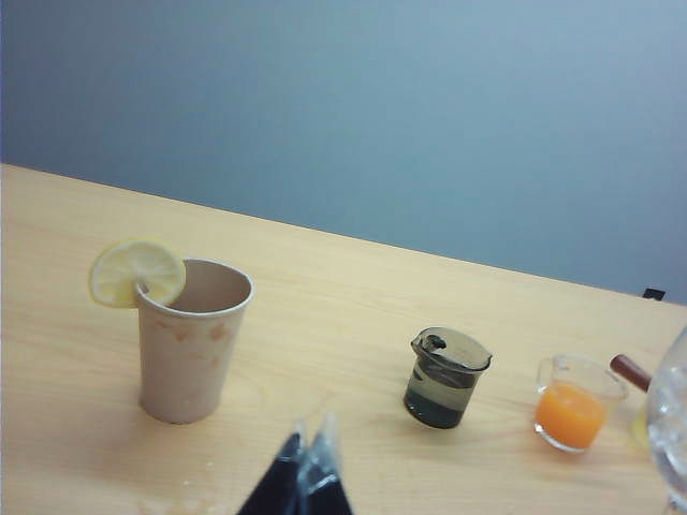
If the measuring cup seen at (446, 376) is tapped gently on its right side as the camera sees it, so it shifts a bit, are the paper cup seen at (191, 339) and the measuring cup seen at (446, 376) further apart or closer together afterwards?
Closer together.
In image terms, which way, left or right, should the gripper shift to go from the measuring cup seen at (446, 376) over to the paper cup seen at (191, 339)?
Left.
